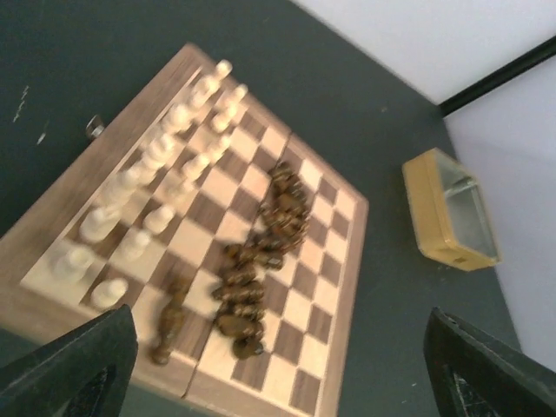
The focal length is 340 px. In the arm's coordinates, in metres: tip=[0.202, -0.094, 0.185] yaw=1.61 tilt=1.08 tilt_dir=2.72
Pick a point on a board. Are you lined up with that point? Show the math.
Board: pixel (294, 380)
Where the gripper would land if lowered straight down: (112, 354)
Offset right in the image ~ 0.148 m
Offset up in the image ~ -0.012 m
Image right, in the arm's axes = (cos(yaw), sin(yaw)) = (cos(1.61), sin(1.61)) = (-0.039, 0.999)
Image up, in the arm's axes = (-sin(yaw), cos(yaw)) = (-0.999, -0.039)
Move = offset right * image right + offset up * image up = 0.148 * (-0.039, 0.999) + (-0.012) * (-0.999, -0.039) = (0.006, 0.148) m
Goal = tip + move = (0.202, -0.094) + (0.006, 0.148) = (0.208, 0.054) m
Length of the move = sqrt(0.006**2 + 0.148**2) = 0.148 m
Lined up (within 0.02 m)? 0.148 >= 0.02, so no
